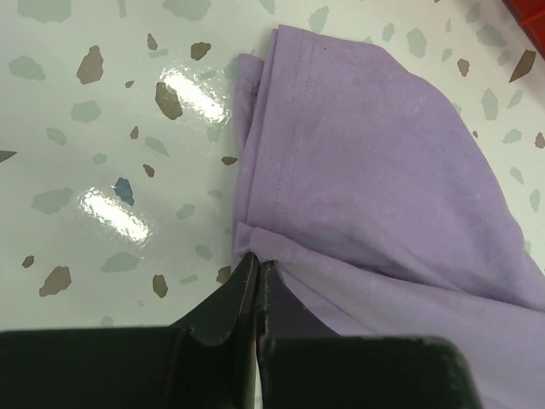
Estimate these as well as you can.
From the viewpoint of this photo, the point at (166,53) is 185 mm away.
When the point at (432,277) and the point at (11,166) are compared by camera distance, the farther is the point at (432,277).
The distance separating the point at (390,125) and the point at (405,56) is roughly 49 mm.
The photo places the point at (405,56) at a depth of 207 mm.
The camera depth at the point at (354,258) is 201 mm.
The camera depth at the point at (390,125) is 196 mm.
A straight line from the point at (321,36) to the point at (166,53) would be 87 mm long.
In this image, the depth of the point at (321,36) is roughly 190 mm.
